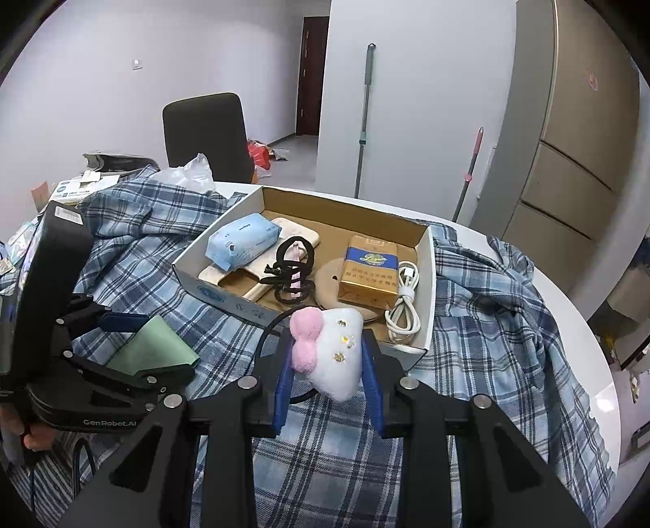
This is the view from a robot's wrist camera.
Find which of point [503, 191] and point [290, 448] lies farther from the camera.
point [503, 191]
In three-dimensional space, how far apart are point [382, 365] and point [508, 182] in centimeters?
111.9
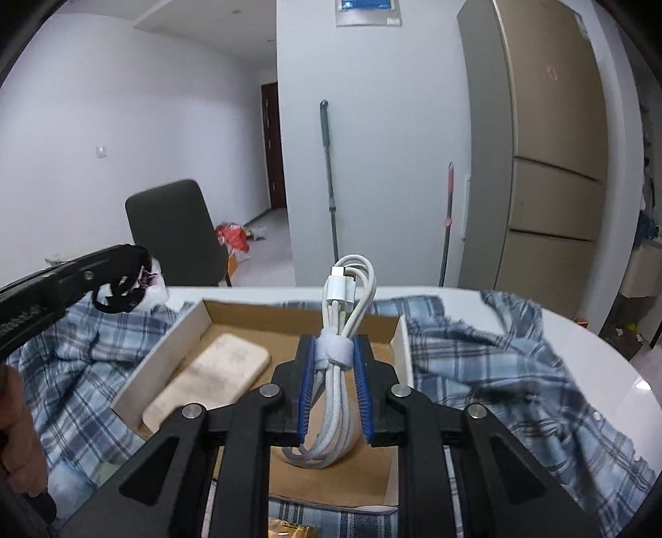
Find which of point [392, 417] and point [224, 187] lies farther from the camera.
point [224, 187]
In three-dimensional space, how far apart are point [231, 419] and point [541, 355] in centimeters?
25.0
